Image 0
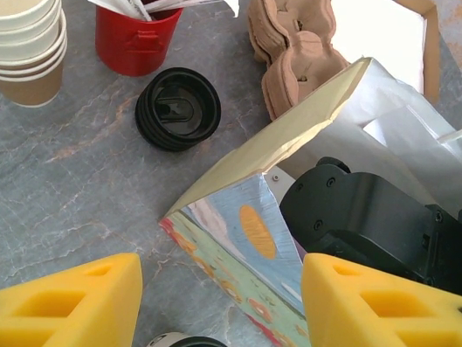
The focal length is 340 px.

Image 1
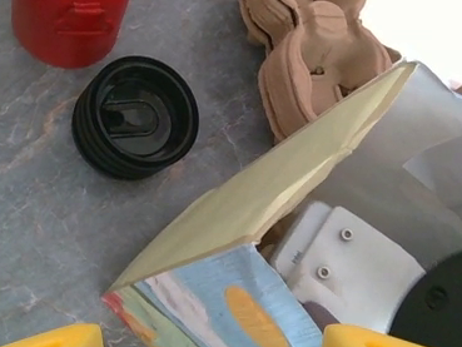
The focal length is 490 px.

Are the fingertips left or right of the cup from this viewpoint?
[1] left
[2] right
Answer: [2] right
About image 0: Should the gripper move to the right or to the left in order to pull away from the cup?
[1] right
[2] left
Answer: [1] right
